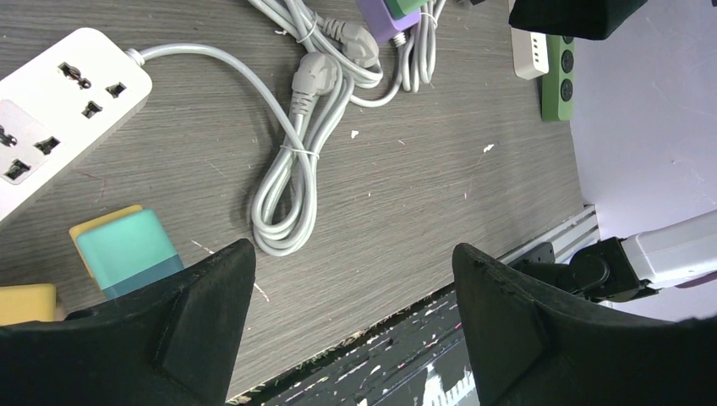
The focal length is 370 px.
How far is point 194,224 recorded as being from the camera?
10.71 inches

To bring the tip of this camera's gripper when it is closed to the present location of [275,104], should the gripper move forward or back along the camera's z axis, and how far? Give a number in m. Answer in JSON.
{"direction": "forward", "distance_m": 0.138}

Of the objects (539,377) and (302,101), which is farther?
(302,101)

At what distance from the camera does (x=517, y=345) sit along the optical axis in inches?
3.46

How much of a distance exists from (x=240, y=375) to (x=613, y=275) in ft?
1.340

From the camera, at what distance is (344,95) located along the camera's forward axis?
1.016 feet

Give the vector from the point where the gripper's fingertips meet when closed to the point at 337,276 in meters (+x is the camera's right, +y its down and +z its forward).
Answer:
(-0.017, 0.049, 0.196)

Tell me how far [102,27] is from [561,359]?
313mm

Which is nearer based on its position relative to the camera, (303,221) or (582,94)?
(303,221)

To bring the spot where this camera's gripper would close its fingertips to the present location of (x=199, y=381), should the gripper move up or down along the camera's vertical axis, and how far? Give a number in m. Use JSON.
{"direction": "down", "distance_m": 0.029}

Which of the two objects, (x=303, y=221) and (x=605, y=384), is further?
(x=303, y=221)

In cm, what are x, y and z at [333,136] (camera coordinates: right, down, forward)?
(-2.4, -6.6, 35.3)

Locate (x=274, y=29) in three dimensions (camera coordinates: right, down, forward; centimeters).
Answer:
(-7.4, -15.6, 32.1)

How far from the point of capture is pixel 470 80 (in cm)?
49.6

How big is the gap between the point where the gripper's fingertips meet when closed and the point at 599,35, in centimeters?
16.7

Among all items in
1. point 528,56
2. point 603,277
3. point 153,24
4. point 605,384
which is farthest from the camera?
point 528,56

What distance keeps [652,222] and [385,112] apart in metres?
0.574

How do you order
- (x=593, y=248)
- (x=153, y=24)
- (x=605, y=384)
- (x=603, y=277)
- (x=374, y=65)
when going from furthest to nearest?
1. (x=593, y=248)
2. (x=603, y=277)
3. (x=374, y=65)
4. (x=153, y=24)
5. (x=605, y=384)

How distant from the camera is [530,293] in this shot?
0.290 ft

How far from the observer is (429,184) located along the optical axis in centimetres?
43.0

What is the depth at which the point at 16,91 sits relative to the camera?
0.194 meters

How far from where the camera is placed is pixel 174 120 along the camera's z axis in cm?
26.8

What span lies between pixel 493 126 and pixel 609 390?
506 millimetres

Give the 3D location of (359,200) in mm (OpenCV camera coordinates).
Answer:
(1, -5, 367)

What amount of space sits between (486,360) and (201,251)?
22.7 centimetres

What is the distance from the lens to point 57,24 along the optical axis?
230 mm

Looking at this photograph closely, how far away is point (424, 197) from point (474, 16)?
28.6 cm
